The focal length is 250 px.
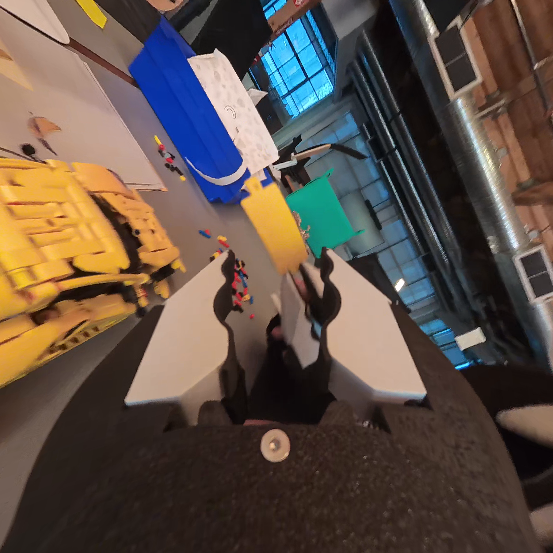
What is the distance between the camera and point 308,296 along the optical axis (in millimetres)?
185

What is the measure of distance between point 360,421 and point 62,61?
461 millimetres

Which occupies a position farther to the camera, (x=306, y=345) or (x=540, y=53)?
(x=540, y=53)

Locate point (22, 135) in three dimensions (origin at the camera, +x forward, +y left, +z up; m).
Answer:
(0.194, 0.196, 0.109)

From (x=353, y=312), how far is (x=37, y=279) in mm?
139

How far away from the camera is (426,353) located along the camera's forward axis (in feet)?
0.240

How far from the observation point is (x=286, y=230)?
0.155 meters

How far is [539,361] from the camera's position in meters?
3.657

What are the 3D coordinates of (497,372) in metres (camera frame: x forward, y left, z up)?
(0.311, -0.283, -0.123)

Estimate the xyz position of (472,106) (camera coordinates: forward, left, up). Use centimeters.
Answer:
(276.1, -225.7, 194.4)

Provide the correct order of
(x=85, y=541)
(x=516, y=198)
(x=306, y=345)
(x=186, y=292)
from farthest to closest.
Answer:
(x=516, y=198) > (x=306, y=345) > (x=186, y=292) > (x=85, y=541)

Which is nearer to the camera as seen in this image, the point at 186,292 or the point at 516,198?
the point at 186,292

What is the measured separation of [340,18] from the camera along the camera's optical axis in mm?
4353

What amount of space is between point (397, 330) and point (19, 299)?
0.154 metres

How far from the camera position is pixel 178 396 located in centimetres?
6.3

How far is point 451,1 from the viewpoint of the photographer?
1.753ft

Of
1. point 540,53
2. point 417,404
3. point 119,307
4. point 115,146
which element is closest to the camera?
point 417,404

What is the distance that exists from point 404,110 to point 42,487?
6.132 metres

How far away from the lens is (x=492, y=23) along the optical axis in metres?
2.767

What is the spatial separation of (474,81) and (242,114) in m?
3.455

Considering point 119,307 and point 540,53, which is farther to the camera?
point 540,53

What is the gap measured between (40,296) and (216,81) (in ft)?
1.843

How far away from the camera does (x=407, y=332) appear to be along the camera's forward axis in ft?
0.263
